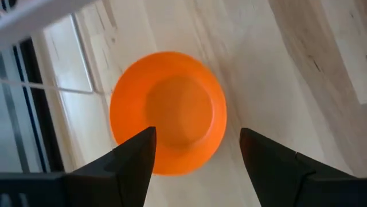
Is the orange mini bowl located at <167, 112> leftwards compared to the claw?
Yes.
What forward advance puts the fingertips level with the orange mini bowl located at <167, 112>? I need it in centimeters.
10.6 centimeters.
